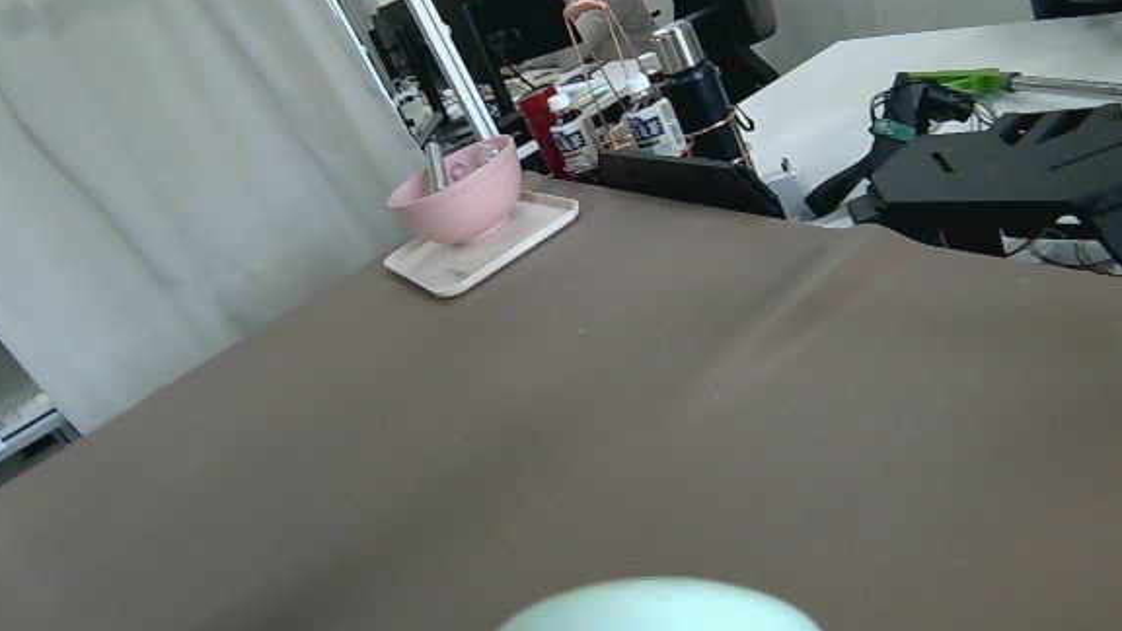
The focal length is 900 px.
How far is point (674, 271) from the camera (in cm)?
86.9
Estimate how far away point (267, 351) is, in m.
1.244
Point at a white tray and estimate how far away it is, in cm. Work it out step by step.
Position in the image: (447, 269)
Opposite edges: (407, 278), (578, 206)
Apparent size = √((578 − 407)² + (278 − 206)²) = 186 px
Physical size ≈ 26.0 cm
Depth = focal length × physical size / apparent size = 900 × 26.0 / 186 = 125.8 cm
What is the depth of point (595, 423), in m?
0.690
